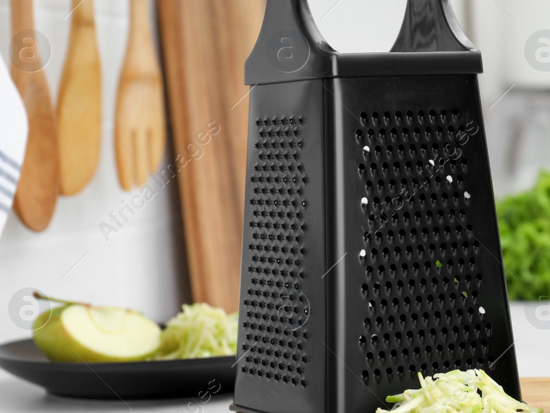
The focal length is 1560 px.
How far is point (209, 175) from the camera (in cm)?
116.9
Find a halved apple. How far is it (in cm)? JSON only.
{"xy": [95, 333], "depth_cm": 93.8}
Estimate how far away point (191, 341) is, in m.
0.949
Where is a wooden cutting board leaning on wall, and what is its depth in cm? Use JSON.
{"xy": [212, 91], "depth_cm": 117.4}
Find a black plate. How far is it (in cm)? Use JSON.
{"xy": [116, 375], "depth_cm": 89.9}
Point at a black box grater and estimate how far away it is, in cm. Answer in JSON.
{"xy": [363, 199], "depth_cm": 80.2}
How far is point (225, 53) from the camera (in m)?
1.183
